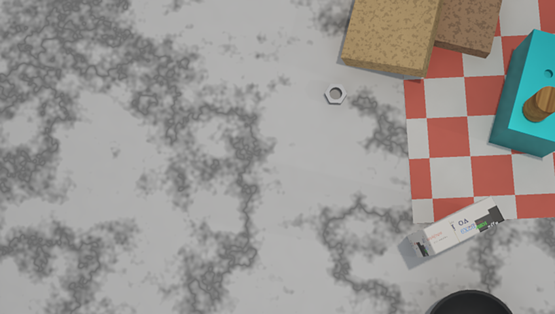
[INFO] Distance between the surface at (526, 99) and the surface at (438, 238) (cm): 15.8
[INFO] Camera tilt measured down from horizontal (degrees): 81
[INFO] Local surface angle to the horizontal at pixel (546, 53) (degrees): 0
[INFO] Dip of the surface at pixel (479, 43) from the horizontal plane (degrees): 0
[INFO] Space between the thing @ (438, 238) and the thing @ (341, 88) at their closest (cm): 14.6
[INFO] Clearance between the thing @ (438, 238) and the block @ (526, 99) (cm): 6.8
